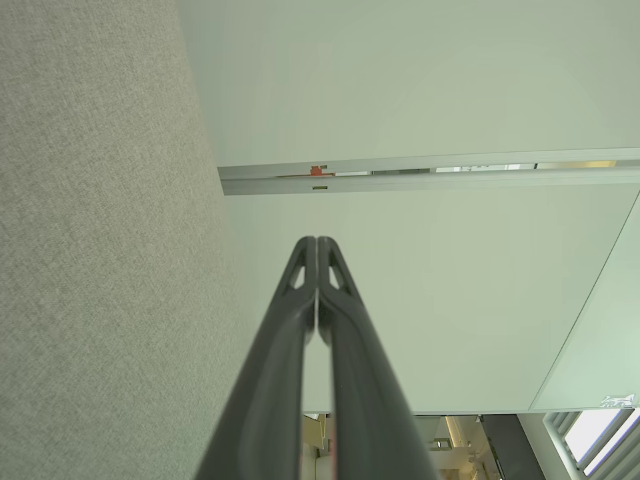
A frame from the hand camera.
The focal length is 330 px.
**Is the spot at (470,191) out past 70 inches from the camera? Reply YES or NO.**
NO

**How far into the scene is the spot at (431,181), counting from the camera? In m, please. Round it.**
It's 0.70 meters away.

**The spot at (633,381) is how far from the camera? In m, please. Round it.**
Roughly 1.05 meters.

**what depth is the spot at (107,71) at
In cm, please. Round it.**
I'd say 20 centimeters.

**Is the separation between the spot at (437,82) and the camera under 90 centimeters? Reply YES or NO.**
YES

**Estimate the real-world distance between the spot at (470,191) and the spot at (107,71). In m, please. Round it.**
Around 0.70 meters, point to point.

